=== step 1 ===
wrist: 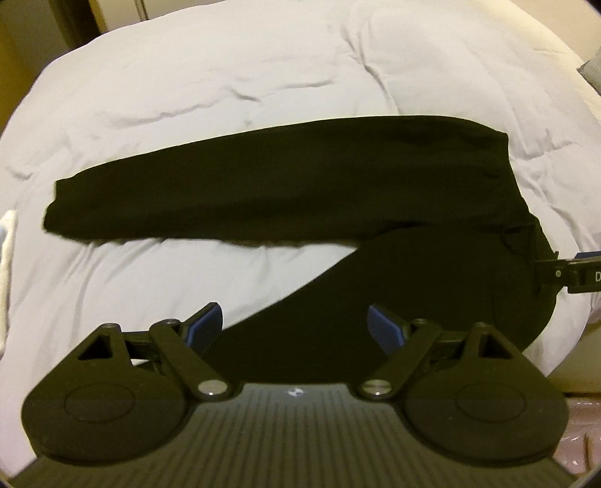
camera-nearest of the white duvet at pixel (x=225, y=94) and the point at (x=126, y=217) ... point at (x=126, y=217)
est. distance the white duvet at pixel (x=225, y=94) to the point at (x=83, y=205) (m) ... 0.349
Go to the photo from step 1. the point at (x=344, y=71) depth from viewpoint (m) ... 0.532
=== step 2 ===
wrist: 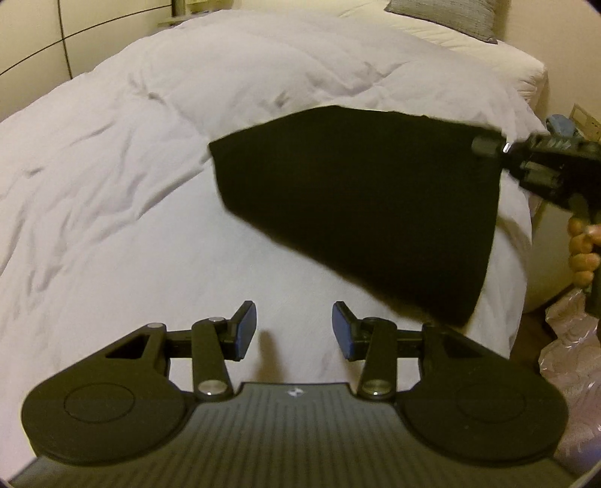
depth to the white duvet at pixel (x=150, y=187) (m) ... 0.326
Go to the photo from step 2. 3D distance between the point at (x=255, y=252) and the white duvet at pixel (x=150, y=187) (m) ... 0.187
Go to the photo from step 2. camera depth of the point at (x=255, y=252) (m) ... 0.250
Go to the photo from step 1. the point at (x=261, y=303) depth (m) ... 0.333
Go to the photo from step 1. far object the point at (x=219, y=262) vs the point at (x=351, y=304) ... point at (x=219, y=262)
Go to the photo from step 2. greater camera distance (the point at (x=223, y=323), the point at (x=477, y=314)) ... point at (x=477, y=314)
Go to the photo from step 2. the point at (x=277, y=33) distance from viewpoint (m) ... 0.573
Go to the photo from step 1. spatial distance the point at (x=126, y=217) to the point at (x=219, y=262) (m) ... 0.169
